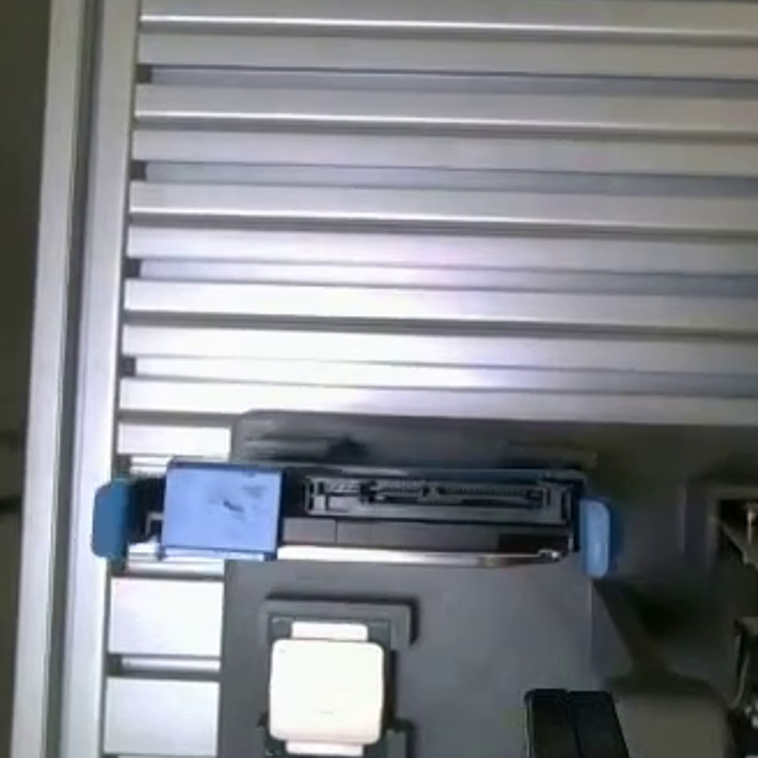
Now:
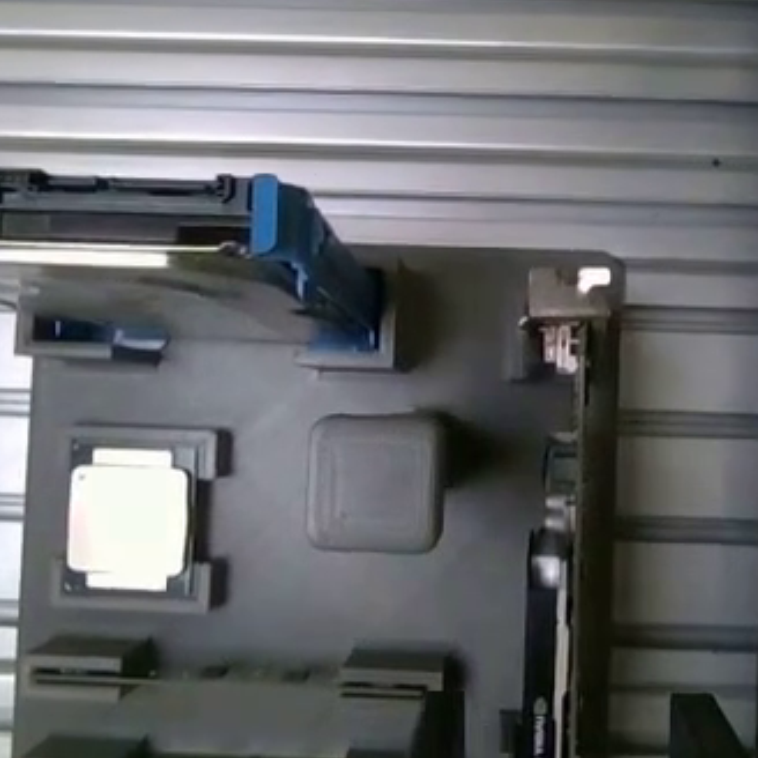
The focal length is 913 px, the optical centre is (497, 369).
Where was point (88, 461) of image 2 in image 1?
[287, 634]
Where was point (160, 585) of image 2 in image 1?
[357, 751]
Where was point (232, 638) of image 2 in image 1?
out of view
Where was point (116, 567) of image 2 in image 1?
[316, 735]
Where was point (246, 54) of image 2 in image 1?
[422, 233]
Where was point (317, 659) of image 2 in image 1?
out of view
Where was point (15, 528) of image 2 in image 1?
[208, 688]
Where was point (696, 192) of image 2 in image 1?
out of view
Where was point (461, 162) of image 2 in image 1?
[630, 339]
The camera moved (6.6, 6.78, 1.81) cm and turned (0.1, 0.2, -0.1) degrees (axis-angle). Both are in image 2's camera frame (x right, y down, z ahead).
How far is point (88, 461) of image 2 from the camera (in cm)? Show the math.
Same point in image 1: (287, 634)
Lens distortion: small
Corrected for the turn = (287, 634) rotated by (-0.1, -0.2, 0.1) degrees = (283, 636)
Parallax in x = 283 - 88 = 195 px
Pixels from centre = 283 - 497 = -214 px
Depth = (focal length * move right - pixels from centre * move ahead) / parallax = (913 * 6.6 - (-214) * 1.81) / 195 = (6025.8 - (-387.34)) / 195 = 6413.14 / 195 = 32.9 cm
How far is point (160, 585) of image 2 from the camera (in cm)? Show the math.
Same point in image 1: (357, 751)
Lens distortion: small
Corrected for the turn = (357, 751) rotated by (-0.1, -0.2, 0.1) degrees = (353, 753)
Parallax in x = 353 - 160 = 193 px
Pixels from centre = 353 - 497 = -144 px
Depth = (focal length * move right - pixels from centre * move ahead) / parallax = (913 * 6.6 - (-144) * 1.81) / 193 = (6025.8 - (-260.64)) / 193 = 6286.44 / 193 = 32.6 cm
